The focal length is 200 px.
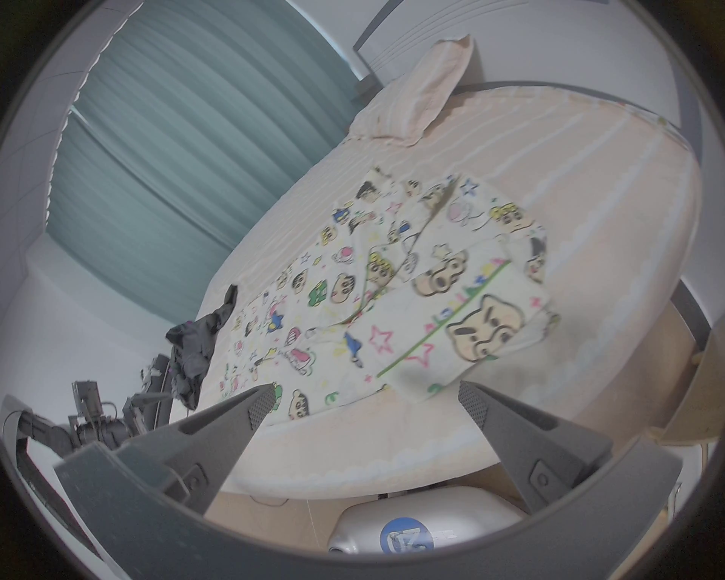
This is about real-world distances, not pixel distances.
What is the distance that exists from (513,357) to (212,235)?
6.701 feet

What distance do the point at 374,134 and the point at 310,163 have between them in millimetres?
985

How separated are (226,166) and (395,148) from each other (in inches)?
56.72

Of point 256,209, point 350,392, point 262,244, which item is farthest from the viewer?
point 256,209

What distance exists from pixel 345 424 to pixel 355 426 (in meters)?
0.01

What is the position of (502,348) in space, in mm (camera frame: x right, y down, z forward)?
(106, 44, 125)

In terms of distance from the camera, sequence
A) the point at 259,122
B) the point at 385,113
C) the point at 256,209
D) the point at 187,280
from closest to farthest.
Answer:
the point at 385,113 < the point at 259,122 < the point at 256,209 < the point at 187,280

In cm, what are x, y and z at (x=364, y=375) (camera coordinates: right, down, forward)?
(0.3, 8.4, 18.5)

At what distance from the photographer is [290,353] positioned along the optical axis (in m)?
0.27

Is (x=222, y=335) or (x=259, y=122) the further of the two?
(x=259, y=122)

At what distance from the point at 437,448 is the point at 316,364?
0.534 feet

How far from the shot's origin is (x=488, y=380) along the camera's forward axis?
122 millimetres

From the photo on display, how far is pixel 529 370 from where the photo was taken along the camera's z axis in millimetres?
108

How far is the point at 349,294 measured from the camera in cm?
27.1

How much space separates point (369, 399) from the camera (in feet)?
0.57

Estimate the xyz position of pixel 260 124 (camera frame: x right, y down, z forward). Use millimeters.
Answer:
(-738, -1202, 1046)

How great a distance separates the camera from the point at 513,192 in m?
0.19

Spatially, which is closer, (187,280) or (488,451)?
(488,451)

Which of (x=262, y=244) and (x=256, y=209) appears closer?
(x=262, y=244)

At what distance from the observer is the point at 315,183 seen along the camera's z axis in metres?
0.77

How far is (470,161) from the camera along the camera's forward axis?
269 mm

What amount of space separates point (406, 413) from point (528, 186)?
297 mm

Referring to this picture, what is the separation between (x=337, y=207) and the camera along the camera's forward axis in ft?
1.36
